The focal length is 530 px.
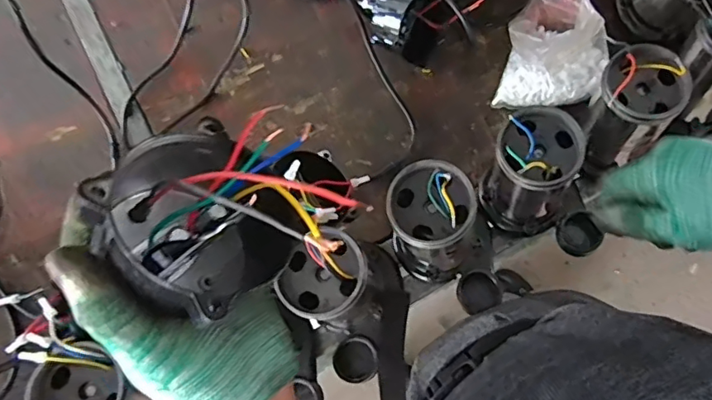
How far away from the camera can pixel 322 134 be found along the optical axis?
2.470ft

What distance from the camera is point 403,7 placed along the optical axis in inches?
27.54

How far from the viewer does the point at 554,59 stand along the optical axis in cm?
64.0

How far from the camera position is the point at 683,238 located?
0.338 metres

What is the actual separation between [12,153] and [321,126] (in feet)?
1.378

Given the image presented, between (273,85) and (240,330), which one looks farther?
(273,85)

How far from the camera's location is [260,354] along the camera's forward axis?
318mm

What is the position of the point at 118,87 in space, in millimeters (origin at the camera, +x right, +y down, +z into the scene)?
(-329, -160, 809)

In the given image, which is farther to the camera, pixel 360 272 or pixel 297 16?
pixel 297 16

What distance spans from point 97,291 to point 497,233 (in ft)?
1.663

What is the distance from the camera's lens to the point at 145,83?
0.812m

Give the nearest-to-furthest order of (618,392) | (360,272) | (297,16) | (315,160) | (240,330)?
(618,392) → (240,330) → (360,272) → (315,160) → (297,16)

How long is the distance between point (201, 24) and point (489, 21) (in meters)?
0.427

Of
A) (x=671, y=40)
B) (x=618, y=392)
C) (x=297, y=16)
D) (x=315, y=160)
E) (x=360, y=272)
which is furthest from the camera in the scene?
(x=297, y=16)

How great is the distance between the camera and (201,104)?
0.792 meters

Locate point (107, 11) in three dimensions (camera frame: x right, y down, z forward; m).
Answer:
(-0.358, -0.277, 0.840)

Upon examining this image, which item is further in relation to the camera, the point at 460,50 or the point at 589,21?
the point at 460,50

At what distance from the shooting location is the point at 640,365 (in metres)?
0.293

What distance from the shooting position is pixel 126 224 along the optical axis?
1.058 feet

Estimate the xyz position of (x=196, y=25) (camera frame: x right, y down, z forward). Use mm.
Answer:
(-228, -257, 819)

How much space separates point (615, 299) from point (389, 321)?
108.8cm

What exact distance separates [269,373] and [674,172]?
11.47 inches

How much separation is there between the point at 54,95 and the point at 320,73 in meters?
0.387
